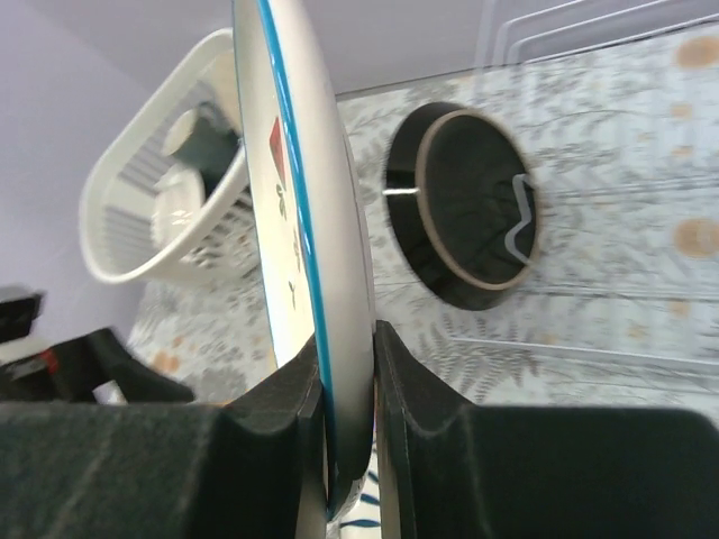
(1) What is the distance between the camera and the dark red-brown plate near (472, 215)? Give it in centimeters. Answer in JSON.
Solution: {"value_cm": 40.8}
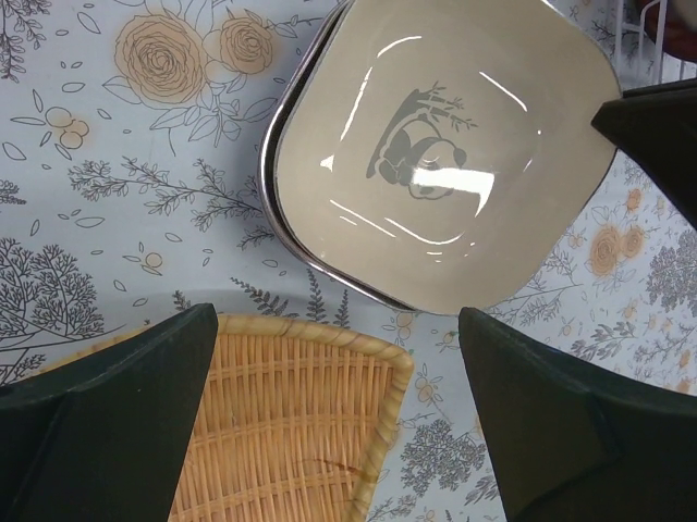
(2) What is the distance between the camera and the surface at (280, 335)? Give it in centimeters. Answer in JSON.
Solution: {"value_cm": 21.2}
